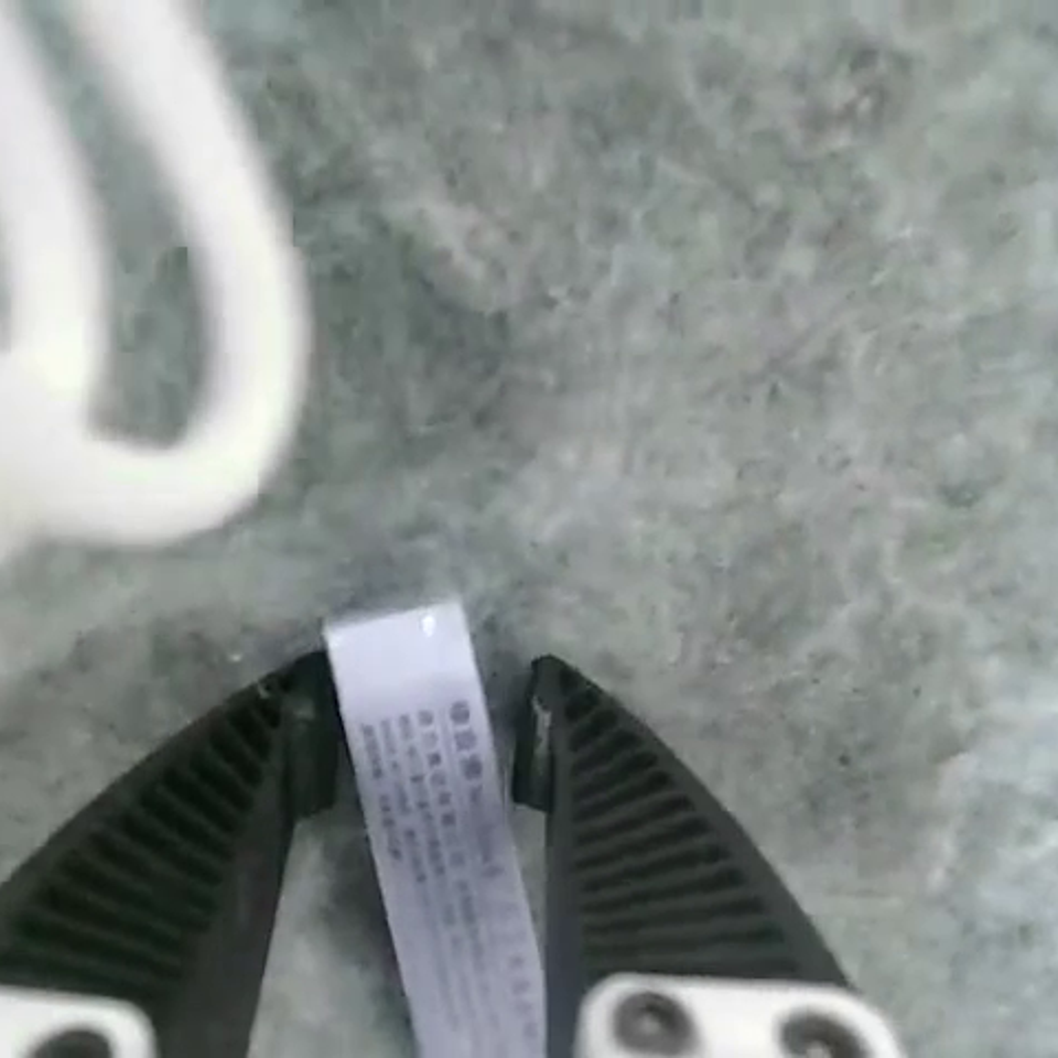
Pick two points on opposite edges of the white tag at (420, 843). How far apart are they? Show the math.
Physical size ≈ 1.5 cm
Endpoints: (373, 854), (509, 824)
Size in the image = √((509 − 373)² + (854 − 824)²) = 139 px
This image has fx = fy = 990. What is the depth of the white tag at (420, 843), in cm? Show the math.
Depth = focal length × physical size ÷ size in the image = 990 × 1.5 ÷ 139 = 10.7 cm
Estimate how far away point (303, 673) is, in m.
0.115
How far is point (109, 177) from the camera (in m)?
0.115
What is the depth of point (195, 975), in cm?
8.2
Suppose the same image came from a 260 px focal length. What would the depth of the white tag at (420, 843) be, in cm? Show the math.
Depth = focal length × physical size ÷ size in the image = 260 × 1.5 ÷ 139 = 2.8 cm
